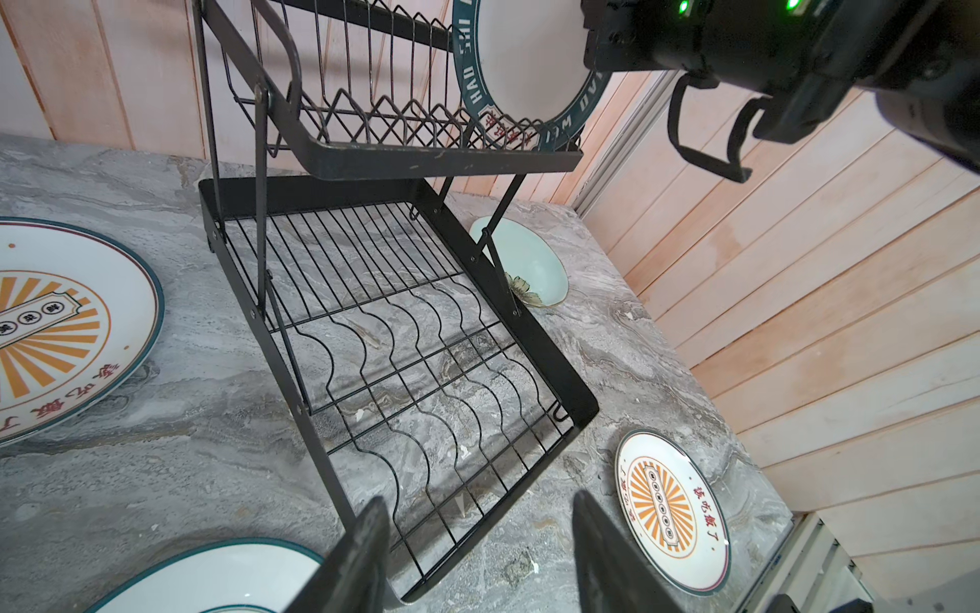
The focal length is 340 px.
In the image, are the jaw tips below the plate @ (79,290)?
yes

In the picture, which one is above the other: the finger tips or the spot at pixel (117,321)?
the spot at pixel (117,321)

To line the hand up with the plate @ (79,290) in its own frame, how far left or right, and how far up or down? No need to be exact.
left 35 cm, then down 3 cm

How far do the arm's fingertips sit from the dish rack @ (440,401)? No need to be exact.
approximately 31 cm

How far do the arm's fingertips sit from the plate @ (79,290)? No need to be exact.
approximately 42 cm

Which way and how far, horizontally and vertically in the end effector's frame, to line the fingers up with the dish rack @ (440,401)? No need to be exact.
left 4 cm, then down 17 cm

